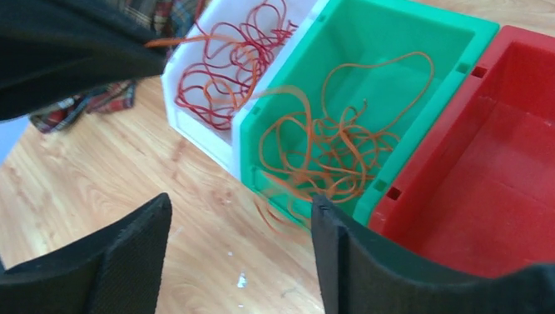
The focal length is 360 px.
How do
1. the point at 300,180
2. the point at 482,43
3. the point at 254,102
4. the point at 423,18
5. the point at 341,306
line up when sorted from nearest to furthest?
the point at 341,306, the point at 482,43, the point at 423,18, the point at 254,102, the point at 300,180

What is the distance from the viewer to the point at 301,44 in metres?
0.28

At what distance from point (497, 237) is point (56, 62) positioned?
0.28 metres

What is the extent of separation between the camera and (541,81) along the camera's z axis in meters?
0.23

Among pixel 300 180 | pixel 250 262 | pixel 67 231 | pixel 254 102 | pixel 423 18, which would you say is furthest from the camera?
pixel 67 231

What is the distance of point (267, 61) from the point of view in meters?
0.38

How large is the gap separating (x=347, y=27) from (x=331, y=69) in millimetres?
36

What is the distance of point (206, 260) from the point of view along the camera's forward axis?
0.35 m

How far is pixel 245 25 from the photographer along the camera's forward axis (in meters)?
0.37

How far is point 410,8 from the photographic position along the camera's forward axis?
0.26 m

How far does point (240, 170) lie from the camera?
1.028ft

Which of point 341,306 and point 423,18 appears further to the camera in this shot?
point 423,18

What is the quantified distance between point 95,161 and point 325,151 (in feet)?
1.06

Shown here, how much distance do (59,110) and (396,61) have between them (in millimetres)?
460

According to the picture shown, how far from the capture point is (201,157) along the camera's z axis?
0.39 m

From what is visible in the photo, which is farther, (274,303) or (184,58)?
(184,58)

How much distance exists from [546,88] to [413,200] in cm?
11.0

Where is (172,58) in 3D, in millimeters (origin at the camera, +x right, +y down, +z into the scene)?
(-103, -96, 343)

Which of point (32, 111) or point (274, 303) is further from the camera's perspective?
point (274, 303)

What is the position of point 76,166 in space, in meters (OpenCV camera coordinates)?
(-0.278, 0.014, 0.478)

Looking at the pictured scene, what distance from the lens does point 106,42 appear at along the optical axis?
135 mm

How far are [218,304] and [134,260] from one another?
25.1 cm

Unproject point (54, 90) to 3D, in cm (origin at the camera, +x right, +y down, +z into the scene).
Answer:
(-9.8, -2.9, 15.1)
